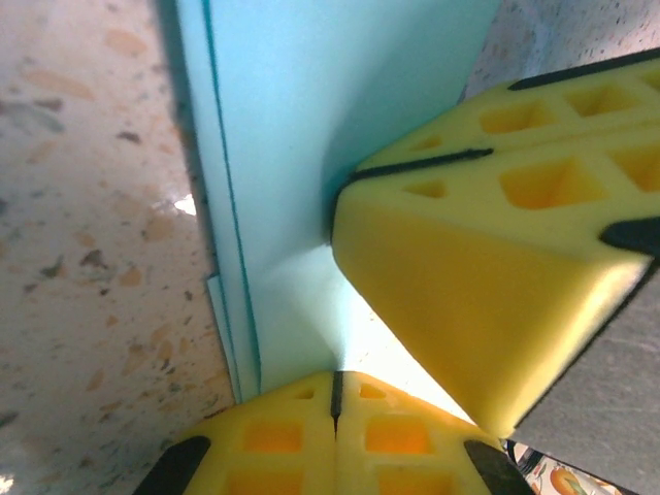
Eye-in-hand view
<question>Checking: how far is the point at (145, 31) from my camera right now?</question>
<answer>0.038 metres</answer>
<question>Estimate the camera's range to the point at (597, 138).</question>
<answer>0.053 metres</answer>
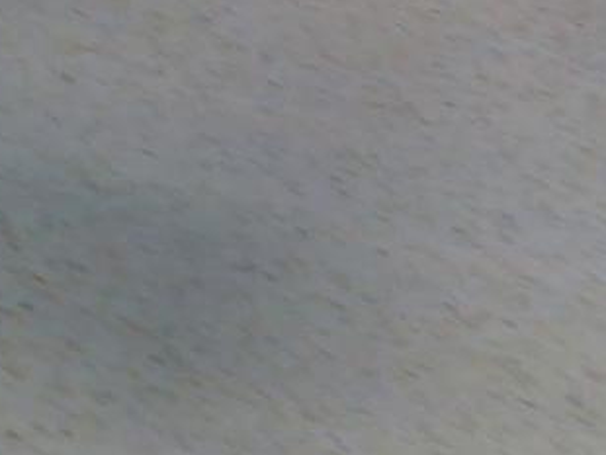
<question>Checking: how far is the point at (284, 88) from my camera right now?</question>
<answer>0.363 metres</answer>
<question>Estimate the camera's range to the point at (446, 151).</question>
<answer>0.366 metres</answer>
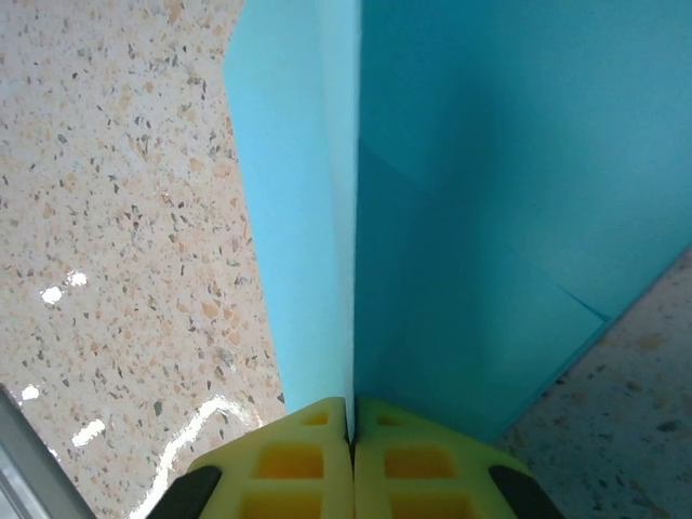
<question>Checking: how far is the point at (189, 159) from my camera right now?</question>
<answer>0.109 metres</answer>
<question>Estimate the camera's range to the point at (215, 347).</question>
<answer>0.114 metres</answer>
